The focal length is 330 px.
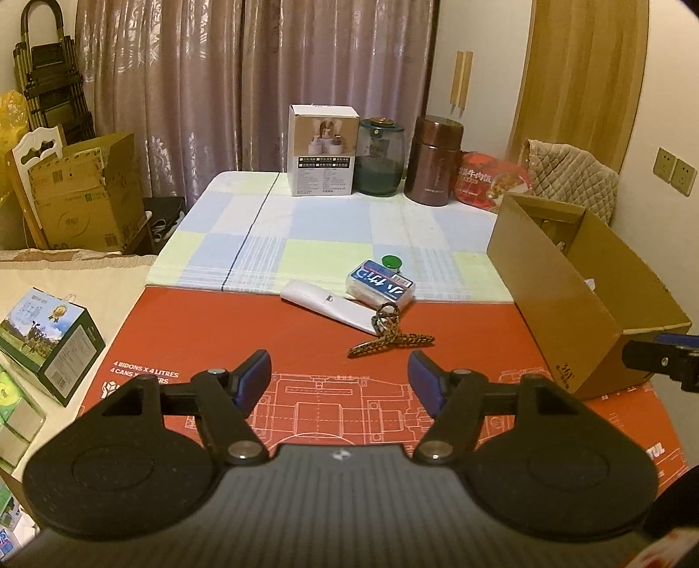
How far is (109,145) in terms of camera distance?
83.4 centimetres

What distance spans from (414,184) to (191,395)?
0.699 m

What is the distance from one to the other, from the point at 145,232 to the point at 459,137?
1.253 metres

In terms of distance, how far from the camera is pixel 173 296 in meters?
0.426

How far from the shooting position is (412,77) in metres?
1.335

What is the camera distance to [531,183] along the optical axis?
660 mm

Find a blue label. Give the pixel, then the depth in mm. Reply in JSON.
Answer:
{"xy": [380, 284], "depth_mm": 433}

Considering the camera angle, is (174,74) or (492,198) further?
(174,74)

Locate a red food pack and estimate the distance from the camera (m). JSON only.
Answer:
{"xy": [492, 179], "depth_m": 0.693}

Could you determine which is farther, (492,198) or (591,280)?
(492,198)

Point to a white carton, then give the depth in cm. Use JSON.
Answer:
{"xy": [323, 151], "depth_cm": 63.6}

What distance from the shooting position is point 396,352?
38.3 centimetres

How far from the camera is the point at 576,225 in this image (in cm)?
52.9

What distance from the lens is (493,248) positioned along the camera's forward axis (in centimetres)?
54.7

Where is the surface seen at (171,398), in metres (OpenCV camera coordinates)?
(-0.051, 0.037, 0.084)

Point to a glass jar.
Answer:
(379, 157)

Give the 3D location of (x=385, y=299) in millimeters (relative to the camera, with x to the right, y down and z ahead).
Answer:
(58, 29, 421)

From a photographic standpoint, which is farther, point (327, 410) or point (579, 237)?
point (579, 237)

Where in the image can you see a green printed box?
[48, 345]

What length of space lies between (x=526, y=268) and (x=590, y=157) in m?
0.635

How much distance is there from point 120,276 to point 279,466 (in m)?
1.032

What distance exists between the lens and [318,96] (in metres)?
1.385

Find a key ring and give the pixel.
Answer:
(387,313)
